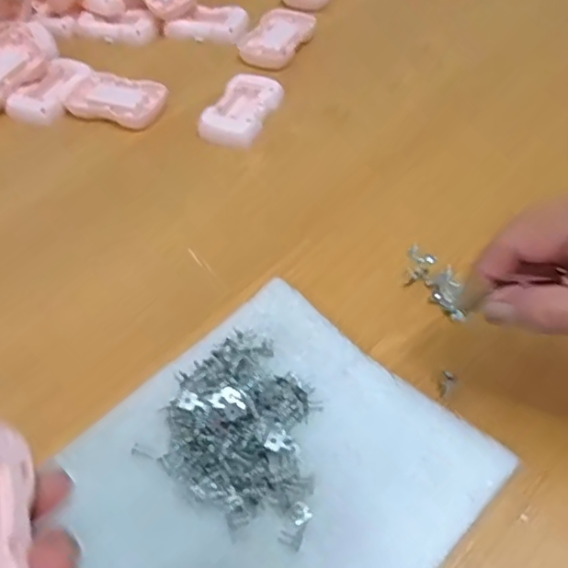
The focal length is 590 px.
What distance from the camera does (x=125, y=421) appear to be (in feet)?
1.12

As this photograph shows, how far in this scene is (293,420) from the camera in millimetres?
334

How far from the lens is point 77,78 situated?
573 millimetres

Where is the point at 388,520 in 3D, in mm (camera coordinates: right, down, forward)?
(54, 122, 305)

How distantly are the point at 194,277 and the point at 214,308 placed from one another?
0.04m

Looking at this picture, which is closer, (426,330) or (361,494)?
(361,494)

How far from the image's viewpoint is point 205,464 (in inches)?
12.47

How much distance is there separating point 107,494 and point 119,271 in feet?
0.58

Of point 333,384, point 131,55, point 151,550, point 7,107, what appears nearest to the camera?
point 151,550

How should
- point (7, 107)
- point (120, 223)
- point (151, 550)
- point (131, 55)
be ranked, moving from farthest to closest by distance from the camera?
point (131, 55), point (7, 107), point (120, 223), point (151, 550)

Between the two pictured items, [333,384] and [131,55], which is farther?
[131,55]

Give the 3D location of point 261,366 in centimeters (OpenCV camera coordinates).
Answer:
(-1.3, 4.9, 35.5)

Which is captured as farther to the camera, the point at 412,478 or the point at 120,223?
the point at 120,223

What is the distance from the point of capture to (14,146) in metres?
0.54

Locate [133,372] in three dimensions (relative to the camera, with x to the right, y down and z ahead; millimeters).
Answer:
(-95, 56, 374)

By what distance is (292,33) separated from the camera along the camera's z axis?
612 millimetres

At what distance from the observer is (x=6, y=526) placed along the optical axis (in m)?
0.20

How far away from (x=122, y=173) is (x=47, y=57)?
6.58 inches

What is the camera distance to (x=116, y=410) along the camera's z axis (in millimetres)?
350

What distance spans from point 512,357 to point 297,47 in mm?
395

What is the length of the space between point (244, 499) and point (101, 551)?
7.6 centimetres

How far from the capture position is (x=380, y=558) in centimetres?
29.7
